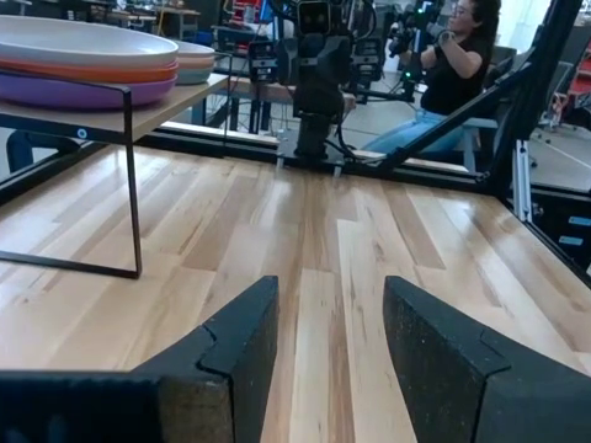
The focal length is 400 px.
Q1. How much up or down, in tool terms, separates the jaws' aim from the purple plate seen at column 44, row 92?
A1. 0.047 m up

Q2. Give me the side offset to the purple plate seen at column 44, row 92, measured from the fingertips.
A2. 0.215 m to the left

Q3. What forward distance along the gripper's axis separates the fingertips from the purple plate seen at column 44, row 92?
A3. 0.234 m

